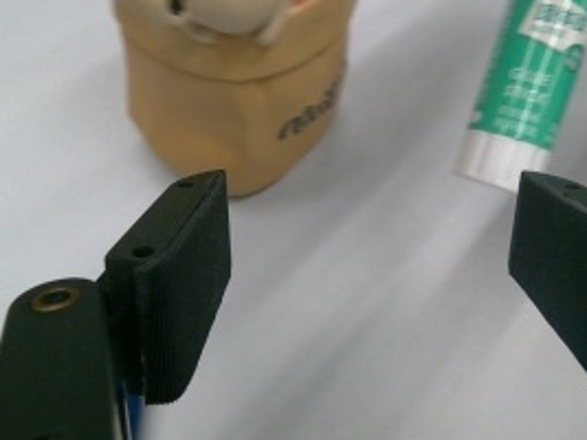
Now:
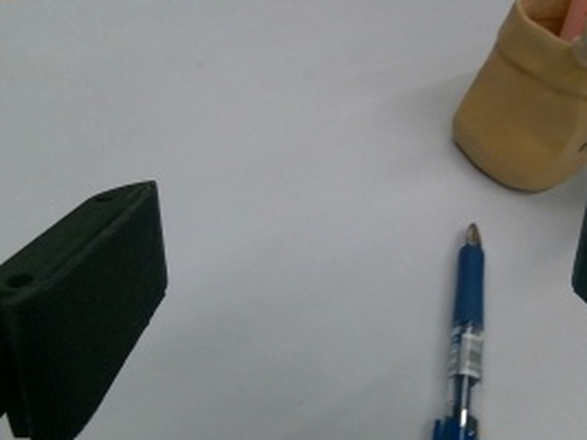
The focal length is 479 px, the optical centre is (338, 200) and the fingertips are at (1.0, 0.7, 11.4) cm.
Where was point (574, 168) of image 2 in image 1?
[292, 154]
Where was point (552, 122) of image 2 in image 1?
[217, 115]
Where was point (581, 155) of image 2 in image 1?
[289, 140]
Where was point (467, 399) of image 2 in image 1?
out of view
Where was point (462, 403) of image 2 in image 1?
out of view
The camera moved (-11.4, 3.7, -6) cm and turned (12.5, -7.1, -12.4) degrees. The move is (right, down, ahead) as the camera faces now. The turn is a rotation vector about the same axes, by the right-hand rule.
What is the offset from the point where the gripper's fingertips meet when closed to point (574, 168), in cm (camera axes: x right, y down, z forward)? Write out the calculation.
In image 1: (292, 154)
Lens distortion: small
With the camera's turn undone = (292, 154) rotated by (-12.5, 7.1, 12.4) degrees = (351, 256)
Parallax in x = 351 - 574 = -223 px
Pixels from centre = 351 - 338 = 13 px
Depth = (focal length * move right - pixels from centre * move ahead) / parallax = (479 * (-11.4) - 13 * (-6)) / (-223) = (-5460.6 - (-78)) / (-223) = -5382.6 / (-223) = 24.1 cm
Right of the camera = (x - centre x) * depth / focal length = (574 - 338) * 24.1 / 479 = 11.9 cm
Down from the camera = (y - centre y) * depth / focal length = (168 - 200) * 24.1 / 479 = -1.6 cm
From the fingertips = (right, down, depth) - fingertips = (11.9, -1.6, 24.1) - (1.0, 0.7, 11.4) = (10.9, -2.3, 12.7) cm
Between the fingers? no
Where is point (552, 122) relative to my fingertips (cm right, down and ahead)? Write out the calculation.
In image 1: (217, 115)
Lens distortion: small
With the camera's turn undone = (217, 115) rotated by (-12.5, 7.1, 12.4) degrees = (289, 204)
Parallax in x = 289 - 552 = -263 px
Pixels from centre = 289 - 338 = -49 px
Depth = (focal length * move right - pixels from centre * move ahead) / parallax = (479 * (-11.4) - (-49) * (-6)) / (-263) = (-5460.6 - 294) / (-263) = -5754.6 / (-263) = 21.9 cm
Right of the camera = (x - centre x) * depth / focal length = (552 - 338) * 21.9 / 479 = 9.8 cm
Down from the camera = (y - centre y) * depth / focal length = (122 - 200) * 21.9 / 479 = -3.6 cm
From the fingertips = (right, down, depth) - fingertips = (9.8, -3.6, 21.9) - (1.0, 0.7, 11.4) = (8.8, -4.3, 10.5) cm
Between the fingers? no
